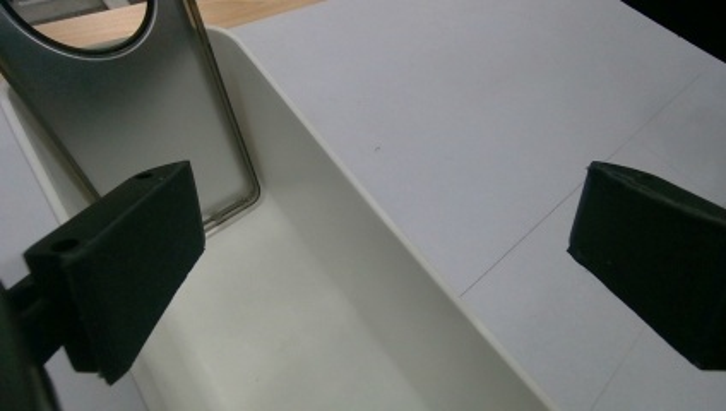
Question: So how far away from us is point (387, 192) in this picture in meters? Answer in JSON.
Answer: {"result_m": 0.265}

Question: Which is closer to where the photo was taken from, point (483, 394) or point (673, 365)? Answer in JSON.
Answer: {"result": "point (483, 394)"}

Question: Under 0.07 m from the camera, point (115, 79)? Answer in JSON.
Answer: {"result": false}

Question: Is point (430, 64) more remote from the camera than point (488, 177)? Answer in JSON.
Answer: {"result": true}

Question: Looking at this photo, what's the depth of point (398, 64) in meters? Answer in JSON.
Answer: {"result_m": 0.347}

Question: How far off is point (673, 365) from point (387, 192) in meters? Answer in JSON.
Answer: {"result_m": 0.212}

